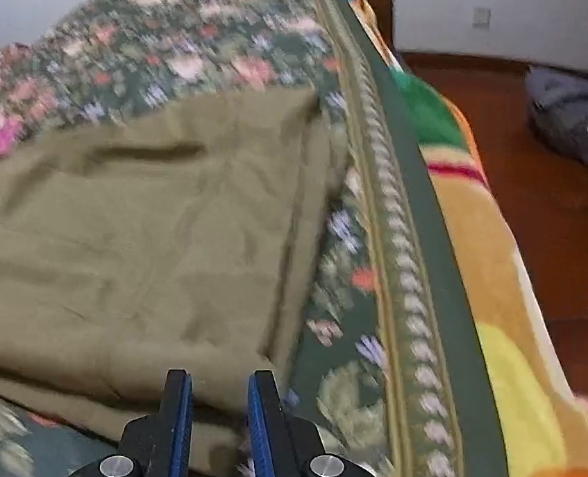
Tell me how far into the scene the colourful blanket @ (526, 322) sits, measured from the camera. 278 mm
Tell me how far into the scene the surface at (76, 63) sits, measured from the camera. 614 mm
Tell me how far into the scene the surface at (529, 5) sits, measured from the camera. 1468 mm
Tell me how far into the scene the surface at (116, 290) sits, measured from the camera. 209 mm
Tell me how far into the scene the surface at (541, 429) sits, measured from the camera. 201 mm
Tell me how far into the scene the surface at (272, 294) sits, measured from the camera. 222 mm
